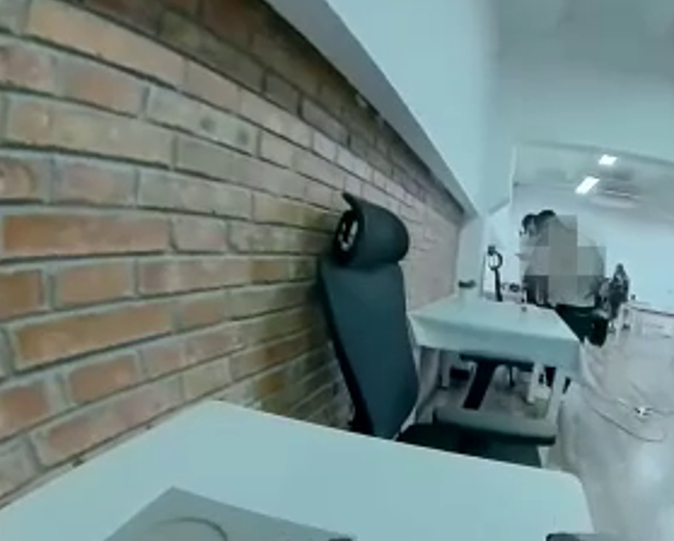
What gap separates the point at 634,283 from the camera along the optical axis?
3.731m

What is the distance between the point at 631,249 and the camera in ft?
12.270

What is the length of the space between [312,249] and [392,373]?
1.214 feet

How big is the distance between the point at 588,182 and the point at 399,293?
4.374m

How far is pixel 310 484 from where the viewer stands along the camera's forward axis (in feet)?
1.229

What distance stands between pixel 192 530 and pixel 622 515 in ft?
5.693

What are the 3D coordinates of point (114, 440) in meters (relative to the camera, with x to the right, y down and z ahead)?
(-0.309, 0.204, 0.445)

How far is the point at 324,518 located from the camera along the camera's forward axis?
314 millimetres

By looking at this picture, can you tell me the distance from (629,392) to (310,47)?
11.313 feet

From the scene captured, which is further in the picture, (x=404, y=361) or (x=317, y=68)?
(x=404, y=361)

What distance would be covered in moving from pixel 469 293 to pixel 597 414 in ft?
4.399

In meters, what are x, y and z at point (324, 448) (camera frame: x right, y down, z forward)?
(-0.025, 0.232, 0.456)

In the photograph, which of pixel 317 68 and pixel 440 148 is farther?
pixel 440 148

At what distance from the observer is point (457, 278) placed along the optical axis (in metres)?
2.771

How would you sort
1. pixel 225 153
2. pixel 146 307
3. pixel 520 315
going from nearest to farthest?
pixel 146 307 → pixel 225 153 → pixel 520 315

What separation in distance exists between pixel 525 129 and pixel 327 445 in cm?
292.4

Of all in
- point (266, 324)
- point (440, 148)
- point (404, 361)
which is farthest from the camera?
point (440, 148)

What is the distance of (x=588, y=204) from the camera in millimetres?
4003

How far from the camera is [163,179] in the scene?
1.716 ft

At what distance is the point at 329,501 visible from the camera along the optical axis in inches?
13.44

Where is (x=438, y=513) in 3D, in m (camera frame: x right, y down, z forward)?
(0.093, 0.247, 0.309)

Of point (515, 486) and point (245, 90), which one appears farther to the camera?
point (245, 90)

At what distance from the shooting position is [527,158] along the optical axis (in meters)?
4.269
